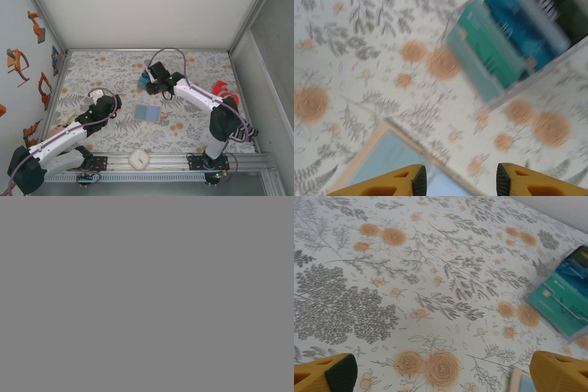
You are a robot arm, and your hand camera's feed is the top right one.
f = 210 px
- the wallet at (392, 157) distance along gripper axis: 0.111 m
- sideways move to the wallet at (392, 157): left: 0.078 m
